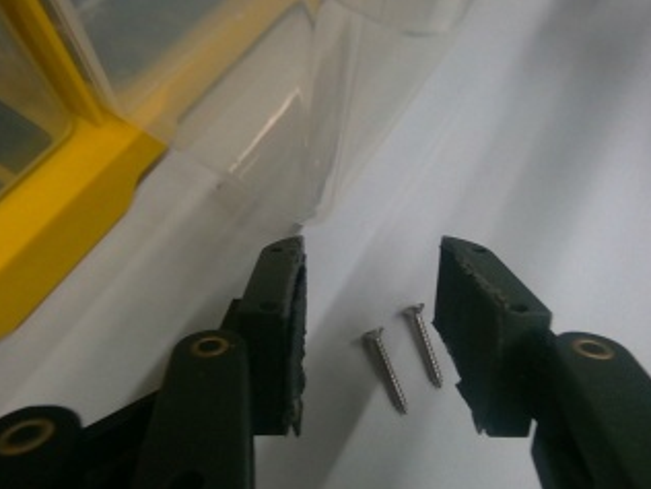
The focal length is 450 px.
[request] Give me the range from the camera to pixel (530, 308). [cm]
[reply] About 7.3 centimeters
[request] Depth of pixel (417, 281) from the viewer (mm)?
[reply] About 145 millimeters
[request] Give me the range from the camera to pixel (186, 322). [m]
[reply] About 0.134 meters
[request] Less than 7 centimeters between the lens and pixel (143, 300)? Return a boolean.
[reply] False
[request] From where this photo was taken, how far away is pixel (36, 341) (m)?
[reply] About 0.130 meters
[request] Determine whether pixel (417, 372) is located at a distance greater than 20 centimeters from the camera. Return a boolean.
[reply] False
